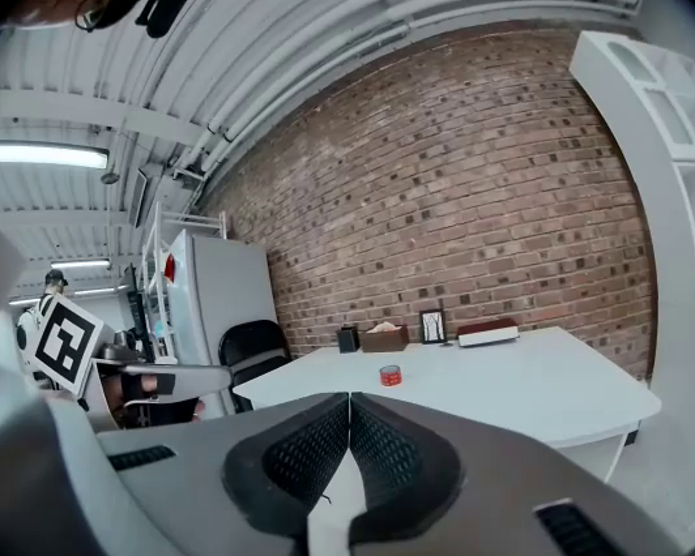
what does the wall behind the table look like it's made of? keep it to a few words brick with pale mortar
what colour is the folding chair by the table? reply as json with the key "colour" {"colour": "black"}
If I'm looking through this camera, how far away is the surface at 336,210? Depth: 44.3 inches.
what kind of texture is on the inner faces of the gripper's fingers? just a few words a fine mesh-like grid
Tell me if the tape roll at 388,375 is nearer to the camera than 40 inches. Yes or no? yes
From where the camera stands, is the surface at 358,122 or the surface at 440,219 closer? Looks like the surface at 440,219.
Is the gap between the camera and the surface at 413,324 smaller than 16 inches? Yes or no? no
